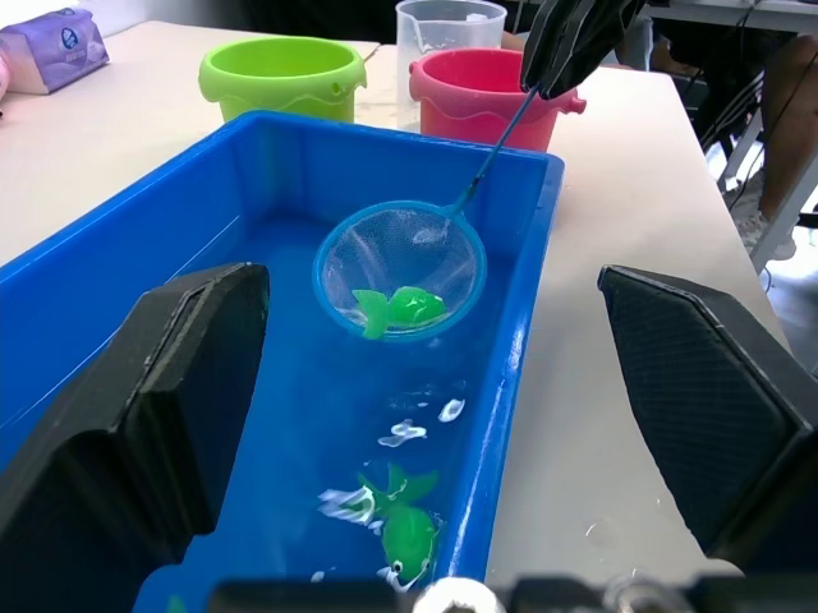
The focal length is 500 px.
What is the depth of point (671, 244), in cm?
36.2
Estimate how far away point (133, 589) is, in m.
0.062
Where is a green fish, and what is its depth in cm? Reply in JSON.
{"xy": [410, 530], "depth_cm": 17.5}
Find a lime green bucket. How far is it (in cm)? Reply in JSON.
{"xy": [311, 77], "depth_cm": 32.3}
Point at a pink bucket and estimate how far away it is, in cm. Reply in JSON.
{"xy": [469, 96], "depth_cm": 31.0}
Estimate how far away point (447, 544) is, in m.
0.124
